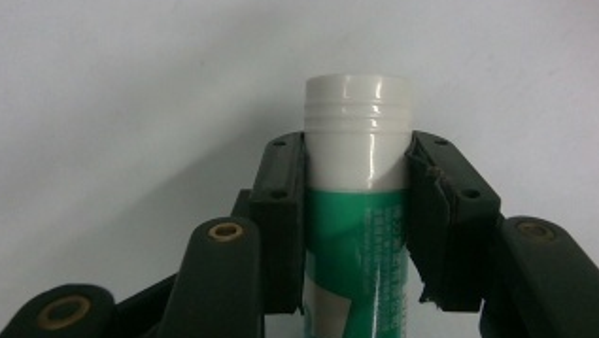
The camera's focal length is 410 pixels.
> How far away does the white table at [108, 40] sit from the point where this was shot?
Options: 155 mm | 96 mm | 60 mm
155 mm
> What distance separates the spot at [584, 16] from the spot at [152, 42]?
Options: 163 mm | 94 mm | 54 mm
163 mm
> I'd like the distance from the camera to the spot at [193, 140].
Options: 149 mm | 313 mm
149 mm
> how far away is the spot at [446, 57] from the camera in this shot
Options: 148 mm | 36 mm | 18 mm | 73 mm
148 mm
